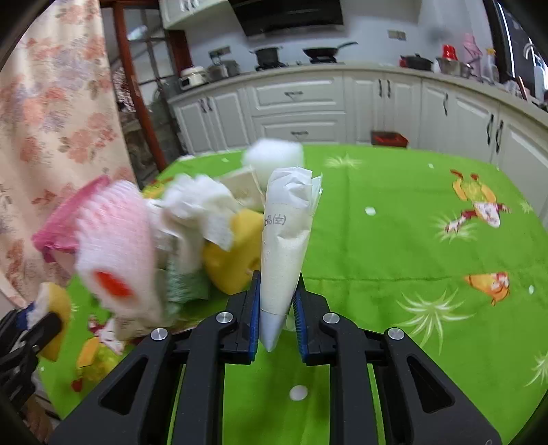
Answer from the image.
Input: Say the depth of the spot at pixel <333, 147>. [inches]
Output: 14.7 inches.
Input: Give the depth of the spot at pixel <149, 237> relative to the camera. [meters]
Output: 0.129 meters.
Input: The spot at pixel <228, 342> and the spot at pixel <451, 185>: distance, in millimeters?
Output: 349 millimeters.
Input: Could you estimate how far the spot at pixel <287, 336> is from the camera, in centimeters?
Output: 14.3 centimeters.
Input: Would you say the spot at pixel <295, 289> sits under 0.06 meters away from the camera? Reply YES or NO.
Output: NO.
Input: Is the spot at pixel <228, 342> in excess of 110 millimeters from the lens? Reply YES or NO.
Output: NO.
